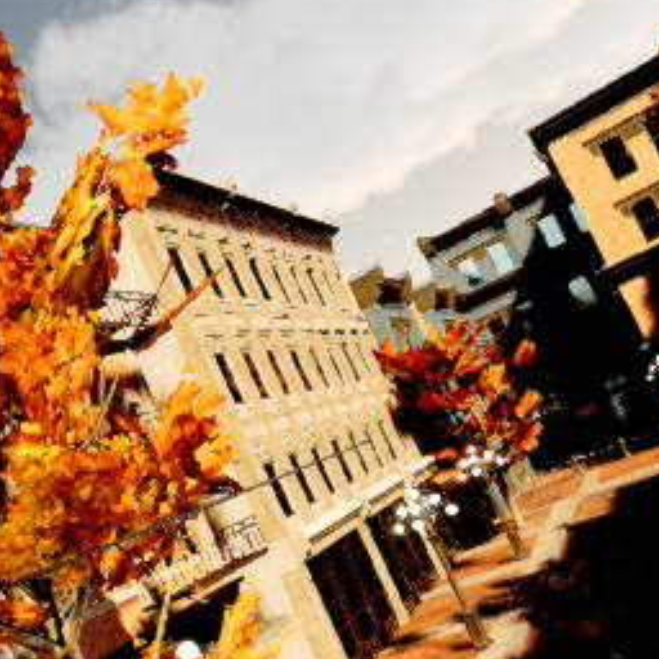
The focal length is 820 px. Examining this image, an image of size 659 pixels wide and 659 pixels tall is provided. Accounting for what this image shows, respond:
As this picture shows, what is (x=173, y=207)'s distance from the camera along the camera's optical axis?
71.9 ft

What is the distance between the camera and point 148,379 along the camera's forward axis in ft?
65.7

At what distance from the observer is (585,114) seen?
40.7 m

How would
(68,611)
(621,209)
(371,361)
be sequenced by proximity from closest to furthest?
1. (68,611)
2. (371,361)
3. (621,209)

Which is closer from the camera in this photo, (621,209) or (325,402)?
(325,402)

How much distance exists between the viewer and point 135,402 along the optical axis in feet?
58.6

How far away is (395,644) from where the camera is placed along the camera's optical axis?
21.1 meters

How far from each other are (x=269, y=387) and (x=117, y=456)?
52.5ft

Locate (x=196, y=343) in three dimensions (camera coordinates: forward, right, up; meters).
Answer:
(19.50, -3.23, -0.36)

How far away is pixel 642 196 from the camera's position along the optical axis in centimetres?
3983

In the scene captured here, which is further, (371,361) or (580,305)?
(580,305)

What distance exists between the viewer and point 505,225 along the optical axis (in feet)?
174

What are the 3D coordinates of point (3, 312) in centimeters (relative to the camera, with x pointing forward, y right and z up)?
(621, -258, 14)

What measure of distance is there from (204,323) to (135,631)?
27.8 ft

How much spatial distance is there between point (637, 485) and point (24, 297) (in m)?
29.8

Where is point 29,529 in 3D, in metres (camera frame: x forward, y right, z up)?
(5.97, -2.33, -1.55)

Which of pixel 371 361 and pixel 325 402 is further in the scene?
pixel 371 361

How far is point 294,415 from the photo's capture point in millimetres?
22856

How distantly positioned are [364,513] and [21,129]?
694 inches

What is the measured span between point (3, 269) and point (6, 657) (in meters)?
7.57

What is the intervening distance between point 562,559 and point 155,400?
12.6m

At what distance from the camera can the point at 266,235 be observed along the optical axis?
91.1ft

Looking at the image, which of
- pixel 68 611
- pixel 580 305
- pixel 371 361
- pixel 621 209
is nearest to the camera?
pixel 68 611
